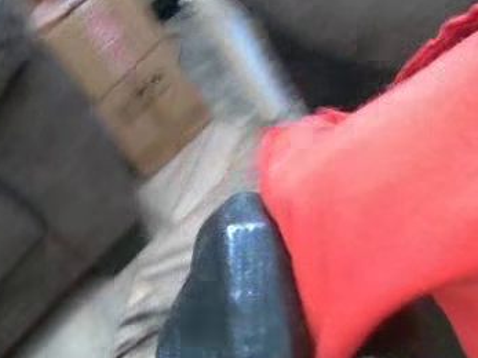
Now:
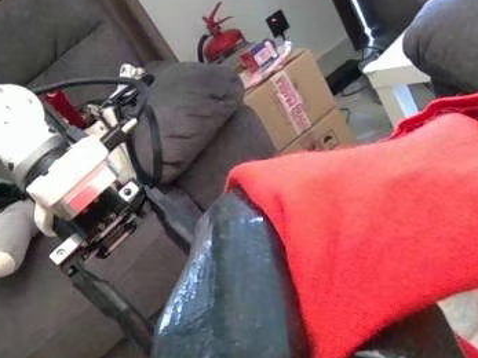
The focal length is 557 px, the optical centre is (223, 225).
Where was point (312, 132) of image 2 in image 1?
[137, 72]
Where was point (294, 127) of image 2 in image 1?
[114, 68]
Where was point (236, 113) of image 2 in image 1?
[27, 63]
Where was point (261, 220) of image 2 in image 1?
on the gripper
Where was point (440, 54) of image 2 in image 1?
out of view
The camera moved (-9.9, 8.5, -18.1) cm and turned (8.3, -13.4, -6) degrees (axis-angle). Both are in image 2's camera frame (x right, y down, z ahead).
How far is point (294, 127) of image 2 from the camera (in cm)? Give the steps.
Match in image 1: (114, 68)
Lens distortion: small
Corrected for the turn = (114, 68) rotated by (-8.3, 13.4, 6) degrees = (259, 151)
Disparity in x = 259 - 294 = -35 px
Pixels from centre = 259 - 223 = 36 px
Depth = (focal length · move right - pixels from centre · move ahead) / disparity = (557 · (-9.9) - 36 · (-18.1)) / (-35) = (-5514.3 - (-651.6)) / (-35) = -4862.7 / (-35) = 138.9 cm
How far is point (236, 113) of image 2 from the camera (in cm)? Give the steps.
Match in image 1: (27, 63)
Lens distortion: small
Corrected for the turn = (27, 63) rotated by (-8.3, 13.4, 6) degrees = (181, 142)
Disparity in x = 181 - 236 = -55 px
Pixels from centre = 181 - 223 = -42 px
Depth = (focal length · move right - pixels from centre · move ahead) / disparity = (557 · (-9.9) - (-42) · (-18.1)) / (-55) = (-5514.3 - 760.2) / (-55) = -6274.5 / (-55) = 114.1 cm
